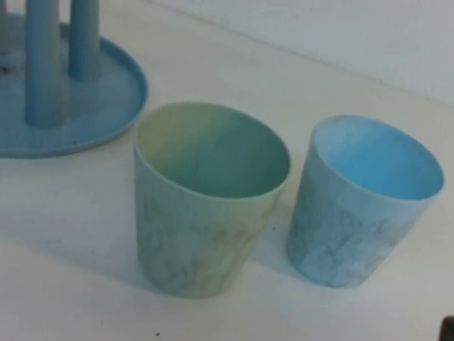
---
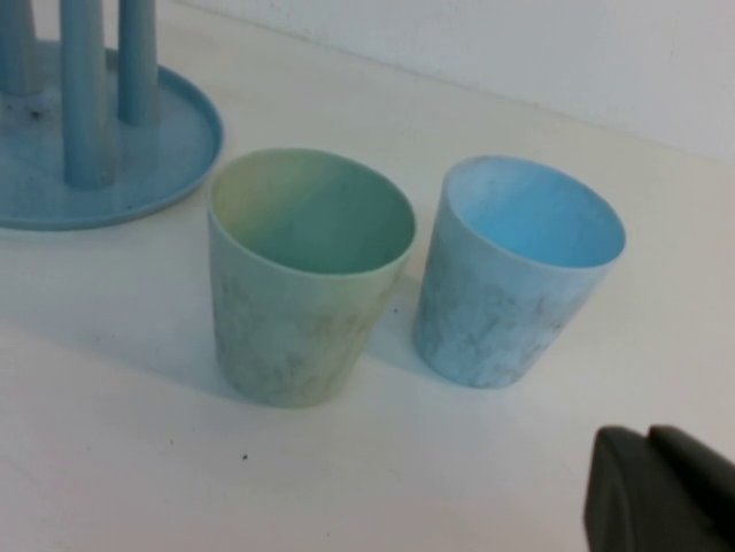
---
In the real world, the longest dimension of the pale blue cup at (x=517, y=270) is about 10.4 centimeters.
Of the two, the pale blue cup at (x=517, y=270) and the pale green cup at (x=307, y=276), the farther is the pale blue cup.
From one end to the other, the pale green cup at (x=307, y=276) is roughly 10.6 centimeters.
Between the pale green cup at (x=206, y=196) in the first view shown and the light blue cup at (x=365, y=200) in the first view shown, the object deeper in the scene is the light blue cup.
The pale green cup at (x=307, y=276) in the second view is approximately 6.7 centimeters in width.
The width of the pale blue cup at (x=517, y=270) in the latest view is 6.8 centimeters.
